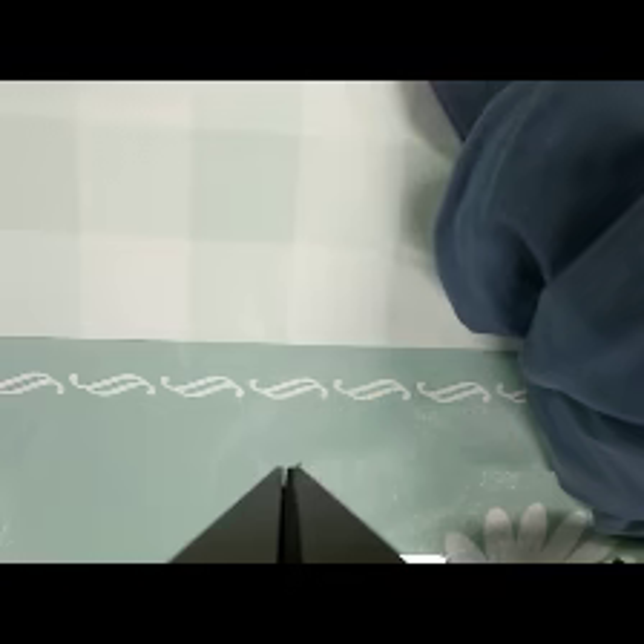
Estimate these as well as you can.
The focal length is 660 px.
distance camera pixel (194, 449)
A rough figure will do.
The camera is 29 centimetres from pixel (194, 449).
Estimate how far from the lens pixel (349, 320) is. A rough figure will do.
Estimated at 28 centimetres.
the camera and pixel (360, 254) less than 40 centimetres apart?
yes
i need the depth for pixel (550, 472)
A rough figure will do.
Depth: 32 centimetres.
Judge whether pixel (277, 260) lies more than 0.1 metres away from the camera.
yes
